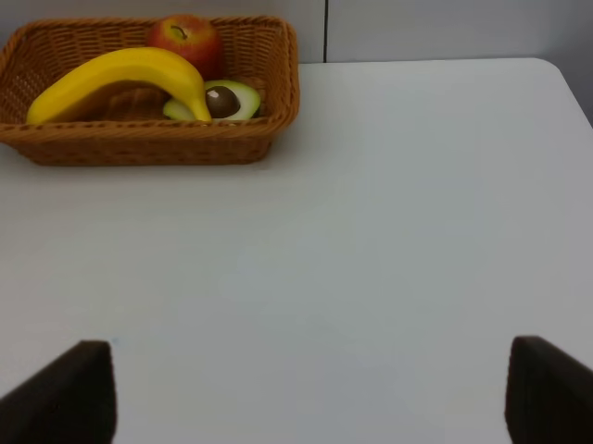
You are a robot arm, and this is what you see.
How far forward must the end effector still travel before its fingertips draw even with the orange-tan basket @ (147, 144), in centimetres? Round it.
about 37 cm
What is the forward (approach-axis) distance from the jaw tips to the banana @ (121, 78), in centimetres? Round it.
about 41 cm
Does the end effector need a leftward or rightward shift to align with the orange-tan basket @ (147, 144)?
left
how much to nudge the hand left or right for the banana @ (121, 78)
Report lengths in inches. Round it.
left by 6 in
